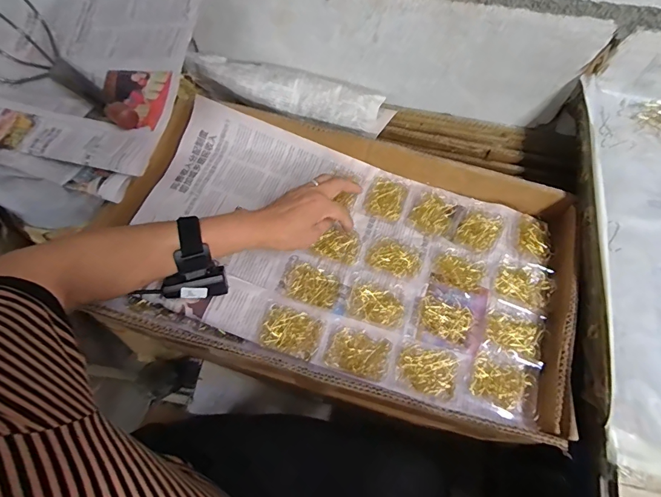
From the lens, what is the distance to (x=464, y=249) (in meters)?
0.524

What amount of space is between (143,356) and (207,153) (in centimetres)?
68.5

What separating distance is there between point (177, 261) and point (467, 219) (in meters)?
0.382

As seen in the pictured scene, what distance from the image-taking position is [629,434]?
0.379 m

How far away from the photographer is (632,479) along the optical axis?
1.187ft

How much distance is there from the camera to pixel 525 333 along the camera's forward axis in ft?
1.524

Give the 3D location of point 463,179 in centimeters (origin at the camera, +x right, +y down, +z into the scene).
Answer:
(19.0, -9.9, 55.0)

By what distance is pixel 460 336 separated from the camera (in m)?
0.464

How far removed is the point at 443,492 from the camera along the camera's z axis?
55.1 centimetres

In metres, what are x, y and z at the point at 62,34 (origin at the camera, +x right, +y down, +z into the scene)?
(-0.406, -0.322, 0.582)

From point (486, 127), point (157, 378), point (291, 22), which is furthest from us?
point (157, 378)

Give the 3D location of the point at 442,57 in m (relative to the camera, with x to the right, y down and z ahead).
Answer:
(0.165, -0.280, 0.565)

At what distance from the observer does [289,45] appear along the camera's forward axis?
0.606 m

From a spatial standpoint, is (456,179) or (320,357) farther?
(456,179)

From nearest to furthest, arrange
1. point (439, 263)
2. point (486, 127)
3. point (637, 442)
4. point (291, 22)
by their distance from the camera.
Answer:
point (637, 442)
point (439, 263)
point (291, 22)
point (486, 127)

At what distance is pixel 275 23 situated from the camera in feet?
1.876

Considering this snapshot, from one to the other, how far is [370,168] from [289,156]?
0.122 metres

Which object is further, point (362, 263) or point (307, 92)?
point (307, 92)

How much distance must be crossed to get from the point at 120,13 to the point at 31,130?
21.8 cm

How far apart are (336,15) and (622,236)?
470 millimetres

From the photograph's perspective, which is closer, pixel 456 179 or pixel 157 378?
pixel 456 179

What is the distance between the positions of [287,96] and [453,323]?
41.8cm

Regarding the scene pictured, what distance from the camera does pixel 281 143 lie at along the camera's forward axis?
566 mm
